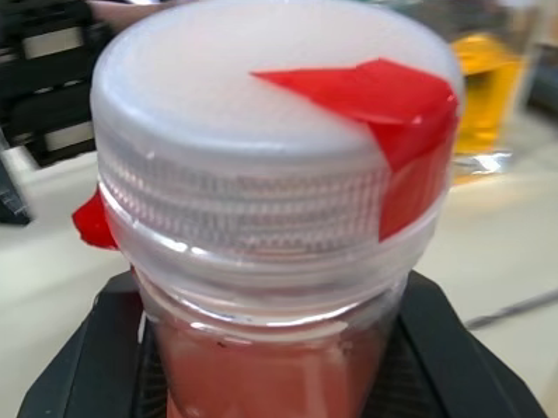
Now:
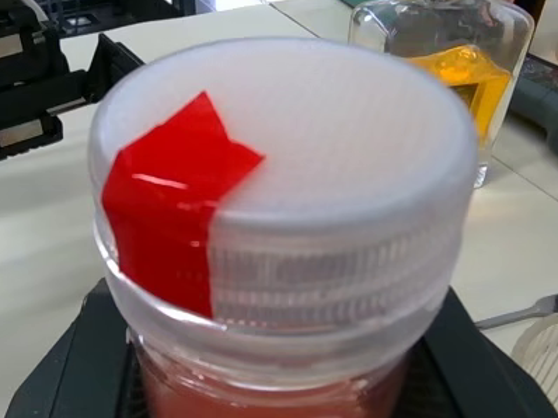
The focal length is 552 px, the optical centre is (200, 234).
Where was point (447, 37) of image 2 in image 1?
[458, 27]
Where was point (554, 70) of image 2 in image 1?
out of view
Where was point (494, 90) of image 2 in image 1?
[505, 76]
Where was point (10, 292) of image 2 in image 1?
[44, 309]
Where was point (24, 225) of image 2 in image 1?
[49, 241]
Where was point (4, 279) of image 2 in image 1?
[37, 297]
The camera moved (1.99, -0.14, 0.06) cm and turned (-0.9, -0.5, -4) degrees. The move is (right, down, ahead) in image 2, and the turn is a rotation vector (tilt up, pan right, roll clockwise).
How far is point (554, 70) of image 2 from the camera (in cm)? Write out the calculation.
Same point in image 1: out of view, so can't triangulate
Estimated depth ~ 43.7 cm
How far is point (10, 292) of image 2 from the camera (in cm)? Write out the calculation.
Same point in image 1: (44, 309)
Lens distortion: small
With the camera's turn undone = (44, 309) rotated by (0.9, 0.5, 4) degrees = (45, 289)
Disparity in x = 45 - 10 = 35 px
Pixels from centre = 45 - 200 = -155 px
Depth = (focal length * move right - pixels from centre * move ahead) / disparity = (552 * 1.99 - (-155) * 0.06) / 35 = (1098.48 - (-9.3)) / 35 = 1107.78 / 35 = 31.7 cm
